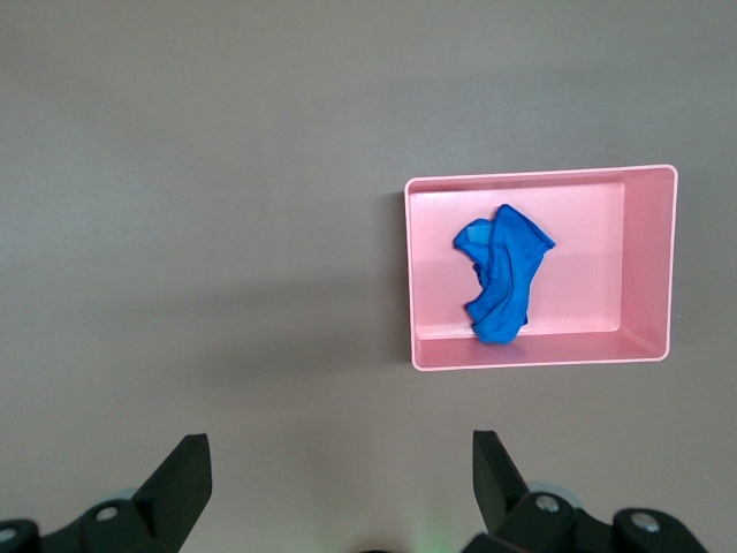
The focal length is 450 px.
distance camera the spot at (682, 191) 24.1in
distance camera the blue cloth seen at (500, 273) 24.0in
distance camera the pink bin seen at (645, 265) 22.9in
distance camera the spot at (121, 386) 27.3in
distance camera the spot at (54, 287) 26.4in
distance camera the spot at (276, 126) 24.5in
